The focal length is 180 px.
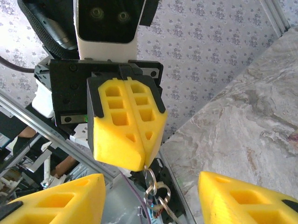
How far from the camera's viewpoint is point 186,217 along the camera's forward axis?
0.46 meters

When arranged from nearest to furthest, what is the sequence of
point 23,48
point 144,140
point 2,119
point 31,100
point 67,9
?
point 144,140
point 67,9
point 23,48
point 31,100
point 2,119

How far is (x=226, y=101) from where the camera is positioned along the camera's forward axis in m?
0.68

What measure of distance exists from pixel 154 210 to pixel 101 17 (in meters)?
0.53

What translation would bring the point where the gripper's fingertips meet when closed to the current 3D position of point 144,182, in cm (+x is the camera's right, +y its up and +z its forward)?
(-1.5, -15.3, 39.5)

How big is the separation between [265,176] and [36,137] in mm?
871

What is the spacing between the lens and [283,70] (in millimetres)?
584

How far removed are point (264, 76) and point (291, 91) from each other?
144 millimetres

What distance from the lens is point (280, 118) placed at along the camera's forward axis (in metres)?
0.47

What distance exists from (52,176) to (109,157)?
1.39 meters

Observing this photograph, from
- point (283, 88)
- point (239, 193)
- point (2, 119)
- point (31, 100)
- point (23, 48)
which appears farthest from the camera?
point (2, 119)

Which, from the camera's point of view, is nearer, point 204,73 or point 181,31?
point 181,31

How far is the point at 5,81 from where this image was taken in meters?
0.68

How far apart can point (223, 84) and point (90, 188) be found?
2.804 feet

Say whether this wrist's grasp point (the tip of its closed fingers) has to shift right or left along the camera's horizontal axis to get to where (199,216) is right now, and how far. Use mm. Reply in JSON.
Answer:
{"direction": "right", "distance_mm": 120}

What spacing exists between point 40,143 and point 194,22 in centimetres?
85.1

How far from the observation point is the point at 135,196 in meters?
0.65

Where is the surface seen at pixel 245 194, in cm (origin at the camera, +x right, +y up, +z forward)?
(3.8, -3.3, 7.2)

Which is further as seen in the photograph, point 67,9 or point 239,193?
point 67,9

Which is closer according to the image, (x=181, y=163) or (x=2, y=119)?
(x=181, y=163)

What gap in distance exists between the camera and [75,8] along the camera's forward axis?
0.12 meters

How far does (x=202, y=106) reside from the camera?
0.85 metres

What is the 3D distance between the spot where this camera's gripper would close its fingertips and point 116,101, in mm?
57

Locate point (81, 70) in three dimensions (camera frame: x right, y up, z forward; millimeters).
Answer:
(-53, 32, 142)

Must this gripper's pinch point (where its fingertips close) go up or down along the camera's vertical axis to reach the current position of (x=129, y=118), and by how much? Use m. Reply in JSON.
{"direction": "up", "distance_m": 0.032}

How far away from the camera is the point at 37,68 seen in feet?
0.83

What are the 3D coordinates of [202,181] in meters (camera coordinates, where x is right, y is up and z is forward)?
(0.025, -0.033, 0.087)
